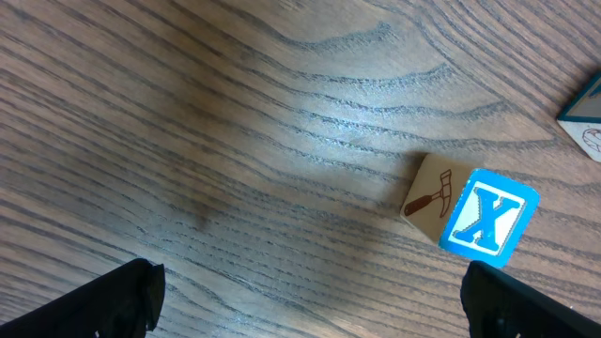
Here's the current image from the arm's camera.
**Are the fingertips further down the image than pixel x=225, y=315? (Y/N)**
N

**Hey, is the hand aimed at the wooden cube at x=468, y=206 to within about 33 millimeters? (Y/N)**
N

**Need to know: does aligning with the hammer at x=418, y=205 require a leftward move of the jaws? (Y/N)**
N

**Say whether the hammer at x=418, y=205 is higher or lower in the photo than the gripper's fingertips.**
higher

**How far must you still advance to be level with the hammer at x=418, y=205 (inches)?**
approximately 1.3 inches

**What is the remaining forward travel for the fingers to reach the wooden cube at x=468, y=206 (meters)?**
approximately 0.018 meters

